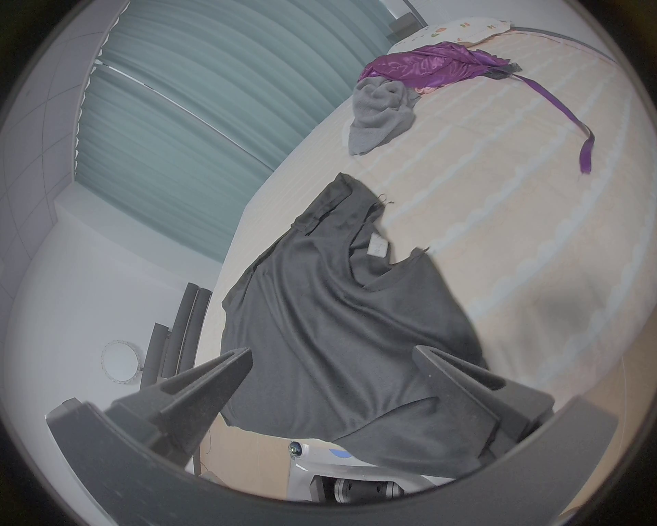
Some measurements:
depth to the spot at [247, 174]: 1493 millimetres.
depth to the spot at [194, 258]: 2098 millimetres.
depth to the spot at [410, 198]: 221 millimetres.
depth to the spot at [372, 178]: 300 millimetres.
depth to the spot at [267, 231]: 593 millimetres.
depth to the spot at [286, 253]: 395 millimetres.
